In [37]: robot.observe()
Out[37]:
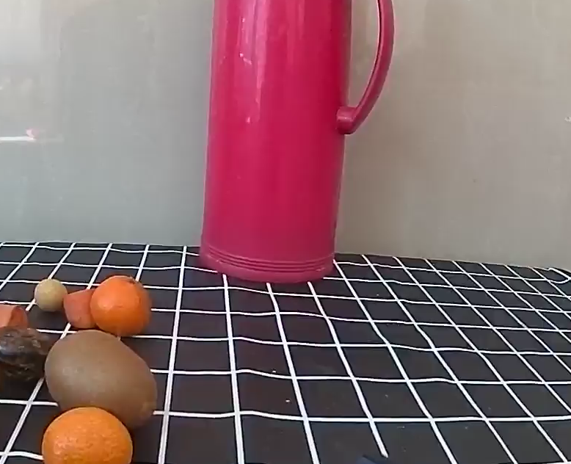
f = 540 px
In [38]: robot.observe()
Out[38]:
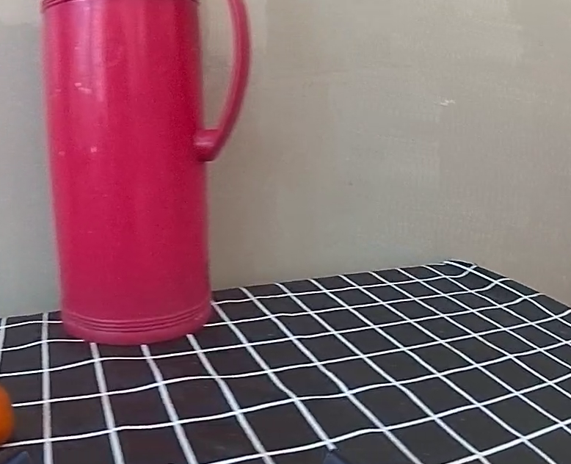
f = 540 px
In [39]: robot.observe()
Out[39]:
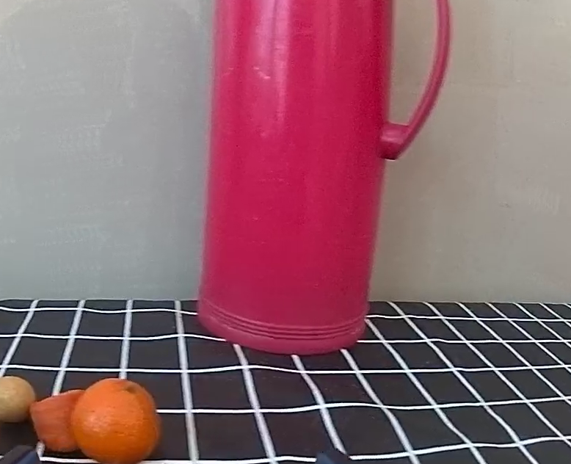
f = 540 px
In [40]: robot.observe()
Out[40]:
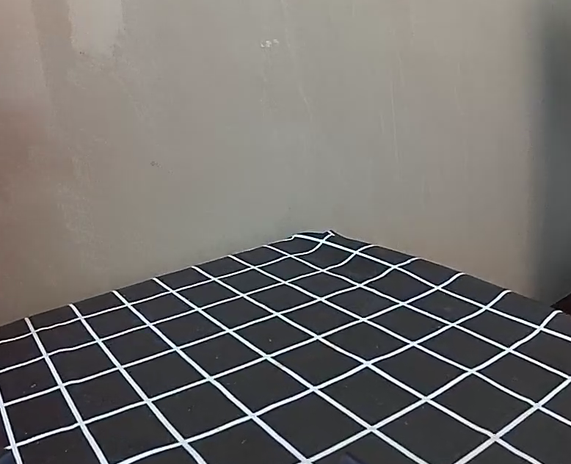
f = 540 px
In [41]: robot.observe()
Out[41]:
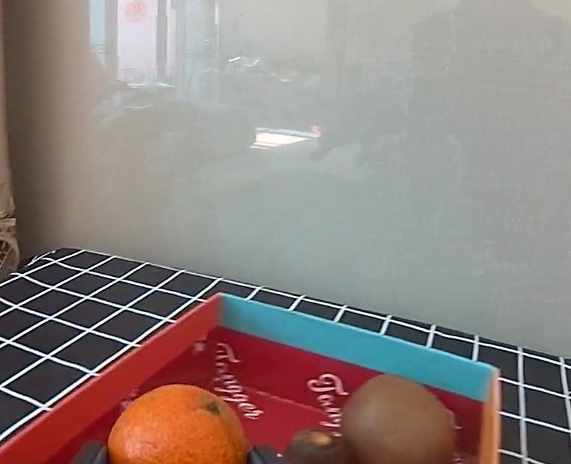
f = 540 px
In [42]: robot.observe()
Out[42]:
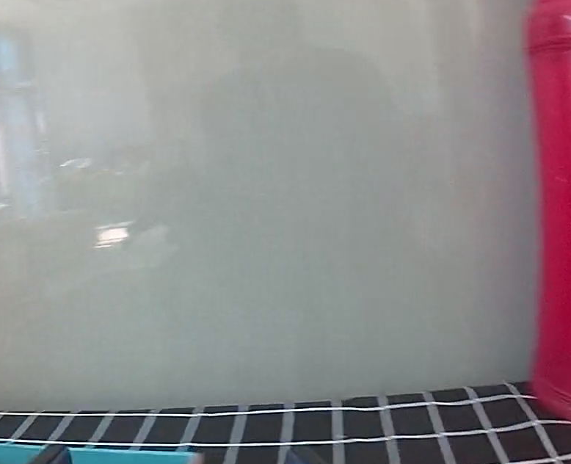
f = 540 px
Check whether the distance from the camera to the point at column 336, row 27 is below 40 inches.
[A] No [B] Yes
B
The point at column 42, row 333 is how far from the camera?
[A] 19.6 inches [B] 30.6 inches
A
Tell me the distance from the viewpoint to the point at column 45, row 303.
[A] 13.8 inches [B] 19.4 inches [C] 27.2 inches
B
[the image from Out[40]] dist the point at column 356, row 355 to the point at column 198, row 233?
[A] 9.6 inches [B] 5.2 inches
A
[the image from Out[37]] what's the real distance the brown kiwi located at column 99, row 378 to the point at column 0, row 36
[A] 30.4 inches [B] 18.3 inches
B
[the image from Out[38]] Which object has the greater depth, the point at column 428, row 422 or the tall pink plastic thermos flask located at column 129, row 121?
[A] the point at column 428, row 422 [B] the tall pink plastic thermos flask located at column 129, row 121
B
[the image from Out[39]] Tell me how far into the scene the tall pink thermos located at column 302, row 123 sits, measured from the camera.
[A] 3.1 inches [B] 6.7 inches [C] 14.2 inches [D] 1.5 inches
C
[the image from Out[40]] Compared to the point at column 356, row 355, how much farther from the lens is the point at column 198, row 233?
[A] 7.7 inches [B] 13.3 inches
A
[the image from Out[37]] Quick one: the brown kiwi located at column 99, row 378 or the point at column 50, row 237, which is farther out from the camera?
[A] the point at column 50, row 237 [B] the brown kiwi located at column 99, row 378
A
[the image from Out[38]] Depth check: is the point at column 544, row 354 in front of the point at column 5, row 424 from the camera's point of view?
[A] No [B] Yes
A
